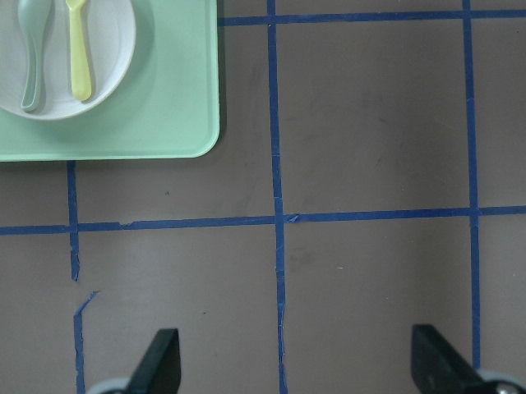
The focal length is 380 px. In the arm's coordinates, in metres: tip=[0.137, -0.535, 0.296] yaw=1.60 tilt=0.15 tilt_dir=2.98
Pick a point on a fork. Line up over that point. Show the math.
Fork: pixel (78, 48)
Going straight down, the gripper lands at: (270, 256)
Gap right in the picture ≈ -0.216 m
Gap up in the picture ≈ 0.245 m
Picture right, in the arm's axes = (cos(yaw), sin(yaw)) = (cos(1.60), sin(1.60)) = (-0.029, 1.000)
Picture up, in the arm's axes = (-sin(yaw), cos(yaw)) = (-1.000, -0.029)
Move = gap right * picture right + gap up * picture up = -0.216 * (-0.029, 1.000) + 0.245 * (-1.000, -0.029) = (-0.239, -0.223) m
Target = tip + move = (0.137, -0.535) + (-0.239, -0.223) = (-0.102, -0.758) m
Length of the move = sqrt((-0.239)^2 + (-0.223)^2) = 0.327 m
Already lined up (within 0.02 m)? 0.327 >= 0.02, so no
